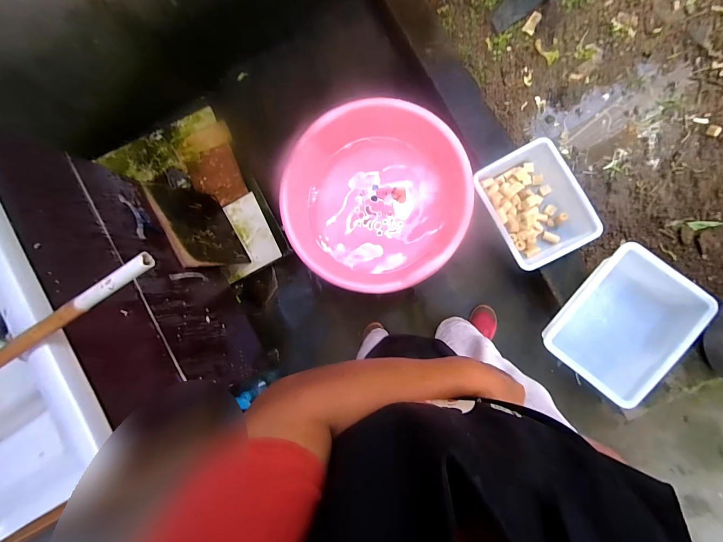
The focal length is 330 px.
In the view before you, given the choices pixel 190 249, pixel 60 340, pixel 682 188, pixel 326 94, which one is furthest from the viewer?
pixel 326 94

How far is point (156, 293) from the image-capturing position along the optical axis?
0.77m

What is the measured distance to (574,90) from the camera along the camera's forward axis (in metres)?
1.14

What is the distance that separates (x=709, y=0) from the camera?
1.08 meters

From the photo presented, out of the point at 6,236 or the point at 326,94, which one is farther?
the point at 326,94

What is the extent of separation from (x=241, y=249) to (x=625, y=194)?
1.36 m

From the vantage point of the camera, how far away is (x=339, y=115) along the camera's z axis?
1016 millimetres

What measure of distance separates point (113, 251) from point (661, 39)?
179.2 cm

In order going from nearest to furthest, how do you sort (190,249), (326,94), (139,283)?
(139,283) < (190,249) < (326,94)

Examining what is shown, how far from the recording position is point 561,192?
94.8 cm

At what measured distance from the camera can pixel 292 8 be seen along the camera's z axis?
1.20 metres

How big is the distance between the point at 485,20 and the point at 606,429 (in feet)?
4.82

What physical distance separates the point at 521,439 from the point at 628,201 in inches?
48.68

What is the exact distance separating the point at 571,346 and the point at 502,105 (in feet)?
2.84

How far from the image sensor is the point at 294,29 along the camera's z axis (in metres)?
1.25

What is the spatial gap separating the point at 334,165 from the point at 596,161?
2.981 feet

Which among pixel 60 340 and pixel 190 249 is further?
pixel 190 249

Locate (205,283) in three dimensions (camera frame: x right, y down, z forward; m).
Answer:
(-0.483, 0.039, 1.008)

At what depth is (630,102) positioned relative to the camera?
1124mm

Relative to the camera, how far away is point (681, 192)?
3.535 ft

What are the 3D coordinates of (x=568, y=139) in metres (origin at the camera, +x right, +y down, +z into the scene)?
(0.729, -0.463, 1.148)

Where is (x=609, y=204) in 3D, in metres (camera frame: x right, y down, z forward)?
(0.846, -0.226, 1.112)

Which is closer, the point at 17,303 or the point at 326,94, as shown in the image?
the point at 17,303
